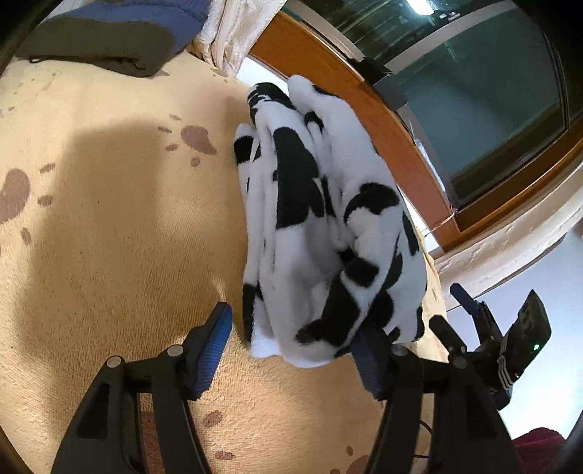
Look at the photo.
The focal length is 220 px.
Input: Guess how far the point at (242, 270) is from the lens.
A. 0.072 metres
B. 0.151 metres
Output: B. 0.151 metres
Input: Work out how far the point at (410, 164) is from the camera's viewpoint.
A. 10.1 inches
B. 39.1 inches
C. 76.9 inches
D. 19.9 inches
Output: D. 19.9 inches
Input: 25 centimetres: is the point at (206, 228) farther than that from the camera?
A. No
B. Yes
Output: A. No
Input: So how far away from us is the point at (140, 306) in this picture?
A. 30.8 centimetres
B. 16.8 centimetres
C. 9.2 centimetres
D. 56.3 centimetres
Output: C. 9.2 centimetres
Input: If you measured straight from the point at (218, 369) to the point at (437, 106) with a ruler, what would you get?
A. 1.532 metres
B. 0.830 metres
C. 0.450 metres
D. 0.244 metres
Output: B. 0.830 metres
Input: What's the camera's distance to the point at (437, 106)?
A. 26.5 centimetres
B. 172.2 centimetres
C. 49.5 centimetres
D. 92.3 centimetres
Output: C. 49.5 centimetres
